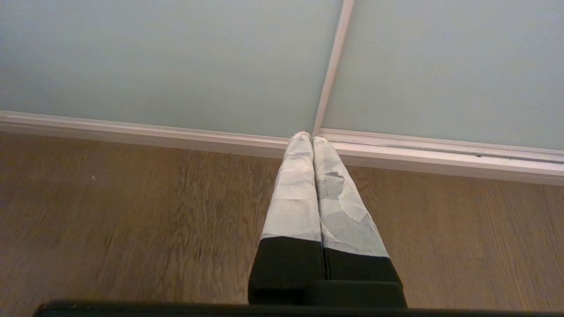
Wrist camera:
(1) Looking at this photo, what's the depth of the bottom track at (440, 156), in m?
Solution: 0.698 meters
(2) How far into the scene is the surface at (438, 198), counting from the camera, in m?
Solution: 0.737 meters
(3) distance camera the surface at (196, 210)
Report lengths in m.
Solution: 0.695 meters
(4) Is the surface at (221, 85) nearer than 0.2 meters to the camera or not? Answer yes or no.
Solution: No
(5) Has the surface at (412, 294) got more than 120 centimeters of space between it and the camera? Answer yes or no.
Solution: No
